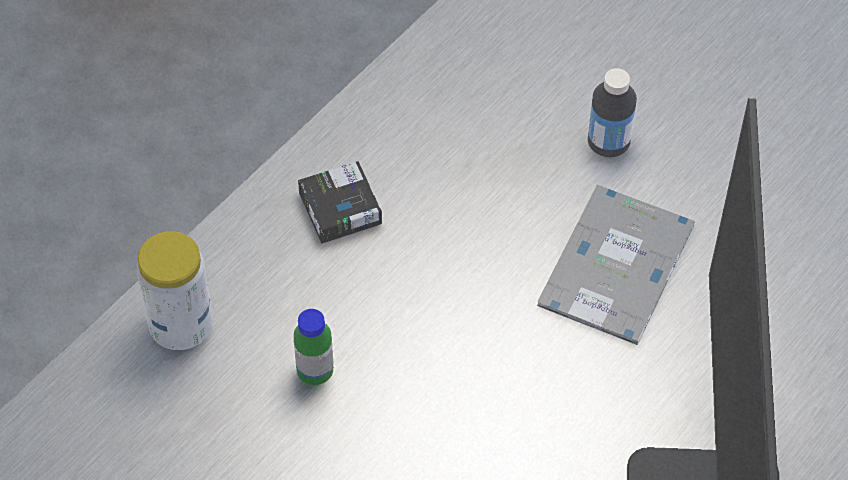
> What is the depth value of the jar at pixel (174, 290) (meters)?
2.24 m
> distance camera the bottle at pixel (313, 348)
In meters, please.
2.26 m
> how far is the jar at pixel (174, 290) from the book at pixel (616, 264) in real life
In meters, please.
0.53 m
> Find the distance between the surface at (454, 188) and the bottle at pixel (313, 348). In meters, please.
0.33 m
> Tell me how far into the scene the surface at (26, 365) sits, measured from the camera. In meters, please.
3.20 m
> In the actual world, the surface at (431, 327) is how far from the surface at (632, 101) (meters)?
0.37 m
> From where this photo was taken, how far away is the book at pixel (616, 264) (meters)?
2.41 m
